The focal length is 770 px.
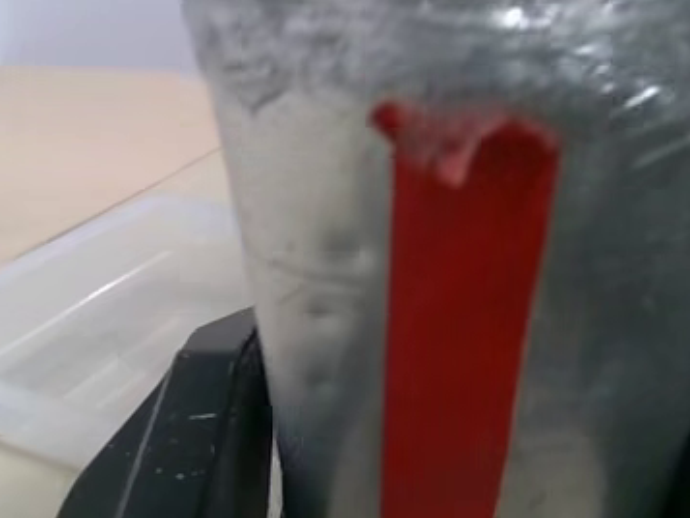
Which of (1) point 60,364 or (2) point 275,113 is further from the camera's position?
(1) point 60,364

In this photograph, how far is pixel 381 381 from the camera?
62 mm

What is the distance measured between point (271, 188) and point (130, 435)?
0.027 metres

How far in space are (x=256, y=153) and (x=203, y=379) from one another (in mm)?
26

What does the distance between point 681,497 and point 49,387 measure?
0.222 metres

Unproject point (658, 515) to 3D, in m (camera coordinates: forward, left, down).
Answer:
(0.073, -0.031, 0.025)

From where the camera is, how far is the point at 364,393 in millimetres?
63

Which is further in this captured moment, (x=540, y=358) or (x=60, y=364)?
(x=60, y=364)

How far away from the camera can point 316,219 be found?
59 millimetres

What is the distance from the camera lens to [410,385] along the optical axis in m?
0.060

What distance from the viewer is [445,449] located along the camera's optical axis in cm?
6.2

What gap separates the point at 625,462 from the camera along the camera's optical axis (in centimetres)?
6.4

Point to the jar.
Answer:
[491,302]

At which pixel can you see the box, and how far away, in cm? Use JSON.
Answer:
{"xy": [95, 325], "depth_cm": 28.4}

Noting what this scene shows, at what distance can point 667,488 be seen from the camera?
7.1 centimetres

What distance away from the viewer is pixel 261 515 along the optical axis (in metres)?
0.080

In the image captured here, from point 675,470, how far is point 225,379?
0.044 metres

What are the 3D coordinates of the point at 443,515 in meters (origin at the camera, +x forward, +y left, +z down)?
(0.065, -0.009, 0.022)
